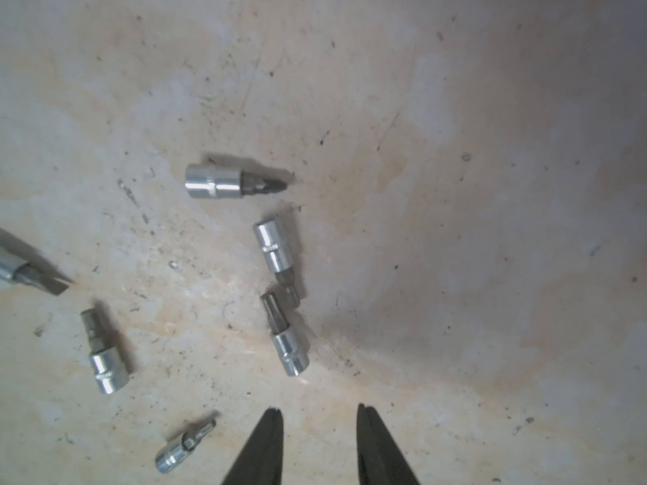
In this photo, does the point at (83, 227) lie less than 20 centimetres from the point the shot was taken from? yes
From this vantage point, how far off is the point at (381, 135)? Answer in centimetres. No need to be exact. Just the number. 9
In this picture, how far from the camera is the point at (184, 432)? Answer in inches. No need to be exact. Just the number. 5
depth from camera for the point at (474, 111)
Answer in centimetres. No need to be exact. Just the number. 9
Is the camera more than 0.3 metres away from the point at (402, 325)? no
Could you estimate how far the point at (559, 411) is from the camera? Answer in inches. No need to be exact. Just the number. 5
